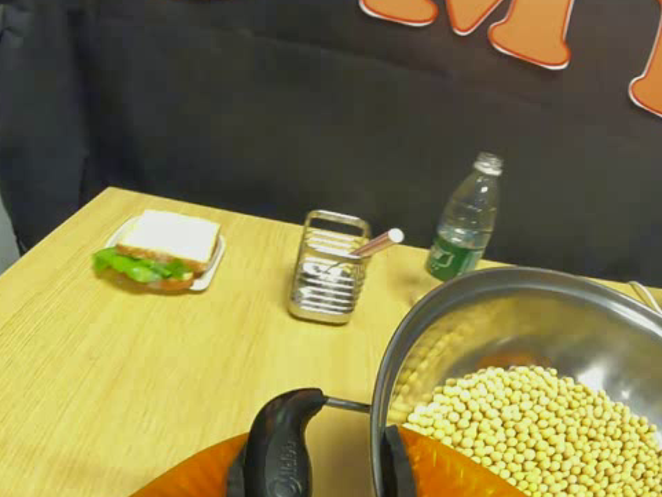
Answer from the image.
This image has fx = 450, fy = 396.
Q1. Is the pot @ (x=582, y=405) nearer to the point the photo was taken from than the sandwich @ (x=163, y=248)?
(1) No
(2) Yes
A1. (2)

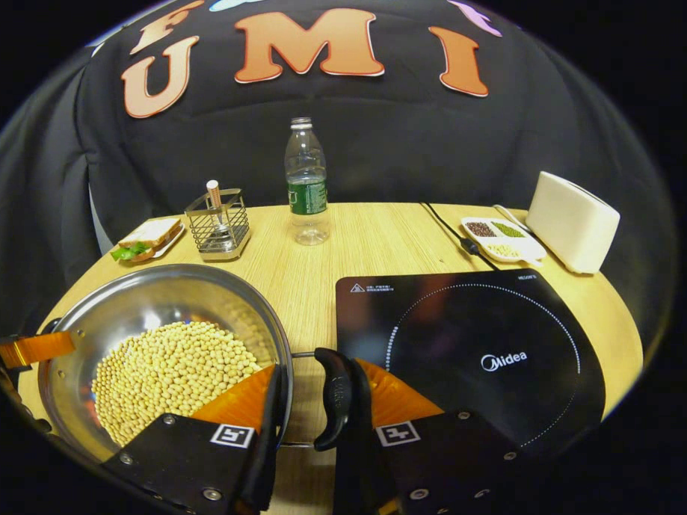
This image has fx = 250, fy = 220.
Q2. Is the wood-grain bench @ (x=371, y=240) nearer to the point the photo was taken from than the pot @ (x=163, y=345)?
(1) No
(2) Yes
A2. (1)

